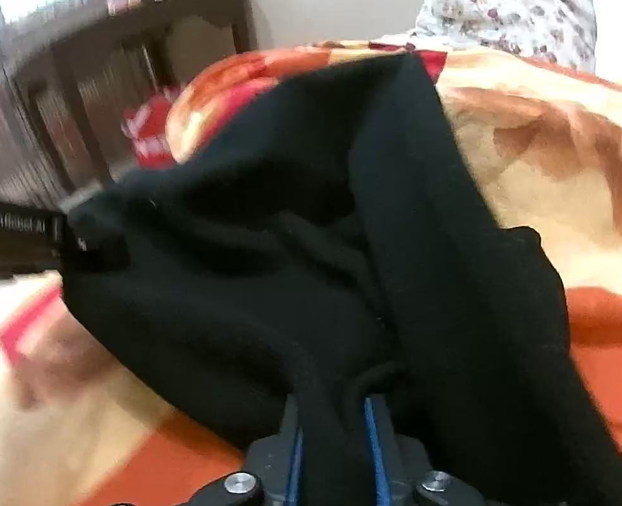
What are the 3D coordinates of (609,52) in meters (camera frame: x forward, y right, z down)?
(0.478, 0.512, -0.381)

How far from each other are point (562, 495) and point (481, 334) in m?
0.05

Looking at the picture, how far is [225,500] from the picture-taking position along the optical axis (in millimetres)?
65

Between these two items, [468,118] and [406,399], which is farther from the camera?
[468,118]

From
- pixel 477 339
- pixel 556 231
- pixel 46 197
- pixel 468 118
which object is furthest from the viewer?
pixel 46 197

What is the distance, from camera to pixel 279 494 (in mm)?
71

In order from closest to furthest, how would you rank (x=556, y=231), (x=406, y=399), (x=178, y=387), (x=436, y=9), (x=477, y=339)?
(x=477, y=339), (x=406, y=399), (x=178, y=387), (x=556, y=231), (x=436, y=9)

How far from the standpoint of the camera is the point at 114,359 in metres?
0.19

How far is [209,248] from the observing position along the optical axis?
0.21 metres

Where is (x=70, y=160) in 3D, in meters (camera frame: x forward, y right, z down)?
(1.807, -1.290, -0.538)

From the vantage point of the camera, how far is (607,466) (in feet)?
0.20

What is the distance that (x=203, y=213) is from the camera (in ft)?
0.72

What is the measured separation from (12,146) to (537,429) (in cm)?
232.0

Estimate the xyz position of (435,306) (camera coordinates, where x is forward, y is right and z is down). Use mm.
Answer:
(121, 40, 17)

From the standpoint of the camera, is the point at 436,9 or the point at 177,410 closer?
the point at 177,410

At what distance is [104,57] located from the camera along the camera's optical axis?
3.782 feet

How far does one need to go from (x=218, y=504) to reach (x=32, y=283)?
30.7 centimetres

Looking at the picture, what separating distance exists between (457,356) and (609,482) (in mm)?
59

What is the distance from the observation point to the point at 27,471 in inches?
5.63

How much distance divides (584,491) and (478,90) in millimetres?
253

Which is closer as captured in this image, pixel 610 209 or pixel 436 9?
pixel 610 209

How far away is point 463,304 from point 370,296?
58mm

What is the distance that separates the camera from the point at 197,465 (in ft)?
0.46
